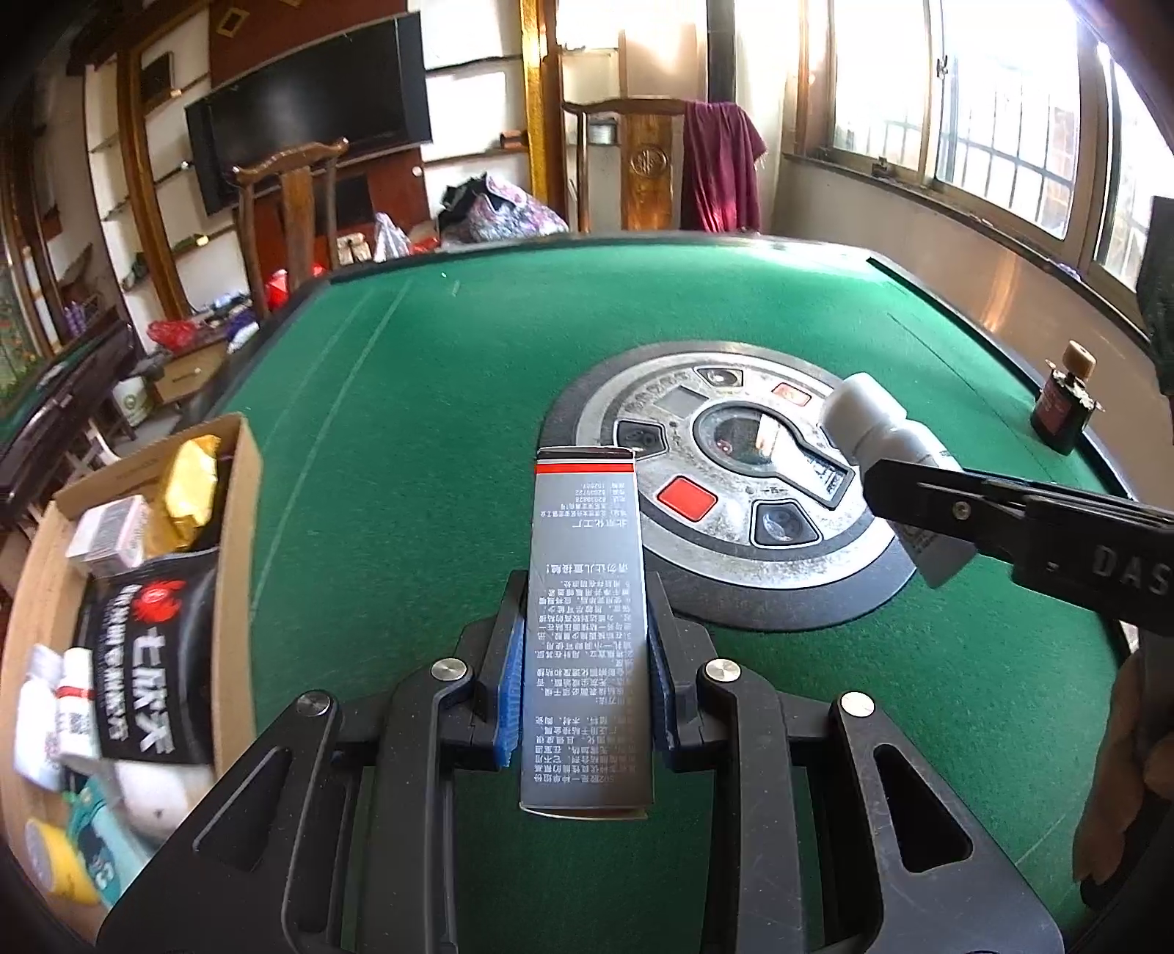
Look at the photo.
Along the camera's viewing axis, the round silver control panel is 22.2 centimeters out.
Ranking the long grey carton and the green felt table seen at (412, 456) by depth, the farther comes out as the green felt table.
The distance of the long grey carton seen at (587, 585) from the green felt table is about 17.8 centimeters.
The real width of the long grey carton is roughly 2.6 centimeters.
